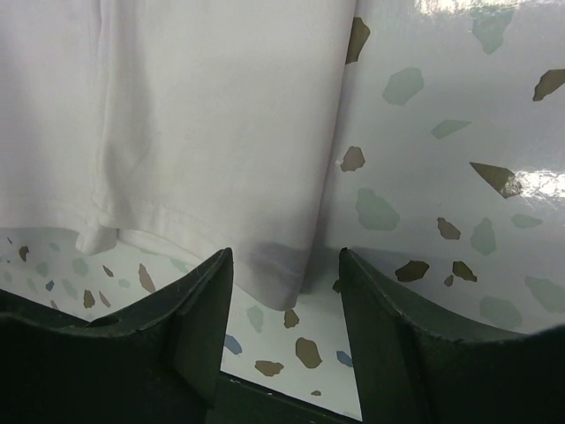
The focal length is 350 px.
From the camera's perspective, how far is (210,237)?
176 millimetres

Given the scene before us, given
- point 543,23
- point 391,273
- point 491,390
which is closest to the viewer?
point 491,390

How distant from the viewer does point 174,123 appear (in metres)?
0.166

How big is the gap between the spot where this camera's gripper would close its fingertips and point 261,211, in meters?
0.025

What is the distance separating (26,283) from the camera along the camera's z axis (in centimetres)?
29.1

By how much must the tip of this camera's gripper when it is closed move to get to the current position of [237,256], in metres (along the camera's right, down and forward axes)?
(-0.024, 0.001, 0.019)

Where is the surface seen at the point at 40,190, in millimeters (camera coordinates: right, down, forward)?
(-170, -19, 234)

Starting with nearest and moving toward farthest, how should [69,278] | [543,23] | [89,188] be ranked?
[543,23]
[89,188]
[69,278]

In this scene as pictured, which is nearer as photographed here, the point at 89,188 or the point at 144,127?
the point at 144,127

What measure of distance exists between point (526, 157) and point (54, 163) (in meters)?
0.252

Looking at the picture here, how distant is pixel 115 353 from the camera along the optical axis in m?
0.049

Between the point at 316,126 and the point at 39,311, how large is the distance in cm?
30.1

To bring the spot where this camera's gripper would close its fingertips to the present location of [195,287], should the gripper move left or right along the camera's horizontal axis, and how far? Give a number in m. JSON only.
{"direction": "left", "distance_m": 0.026}

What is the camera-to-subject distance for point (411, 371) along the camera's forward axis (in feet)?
0.213

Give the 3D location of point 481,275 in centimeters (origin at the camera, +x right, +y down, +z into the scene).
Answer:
(7.2, 2.2, 12.9)

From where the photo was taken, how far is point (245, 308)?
0.618 feet

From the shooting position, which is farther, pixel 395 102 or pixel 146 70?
pixel 146 70

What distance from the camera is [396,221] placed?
136 mm

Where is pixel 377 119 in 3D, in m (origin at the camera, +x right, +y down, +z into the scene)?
(0.032, -0.036, 0.126)

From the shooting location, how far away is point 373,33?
11.7 centimetres

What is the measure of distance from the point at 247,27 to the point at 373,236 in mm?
97

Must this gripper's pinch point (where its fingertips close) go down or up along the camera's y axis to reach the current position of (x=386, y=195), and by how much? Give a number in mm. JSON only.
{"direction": "up", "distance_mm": 26}

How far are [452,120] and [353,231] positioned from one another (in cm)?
5.6

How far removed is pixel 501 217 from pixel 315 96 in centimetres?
8.0

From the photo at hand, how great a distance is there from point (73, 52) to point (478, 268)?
0.714 feet

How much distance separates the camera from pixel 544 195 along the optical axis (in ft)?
0.367

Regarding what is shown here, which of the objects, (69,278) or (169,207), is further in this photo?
(69,278)
